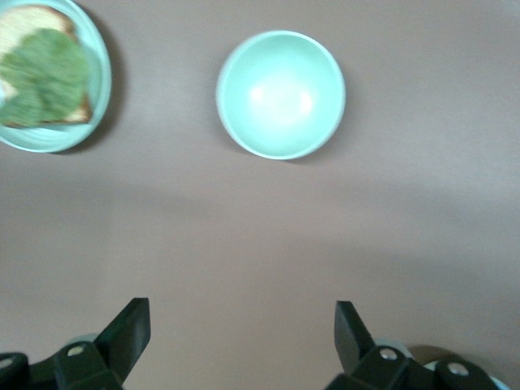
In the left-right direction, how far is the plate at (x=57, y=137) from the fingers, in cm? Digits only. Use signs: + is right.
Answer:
-26.7
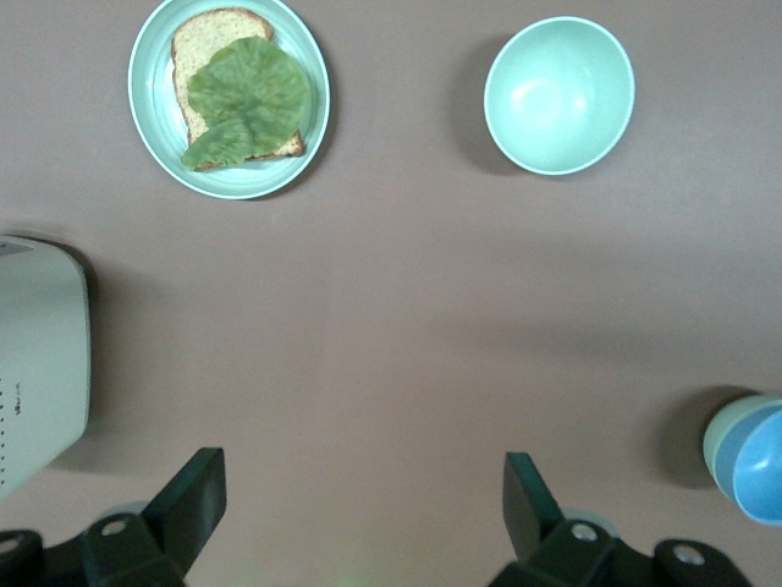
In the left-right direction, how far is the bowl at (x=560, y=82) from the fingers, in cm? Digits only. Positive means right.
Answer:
+17.3
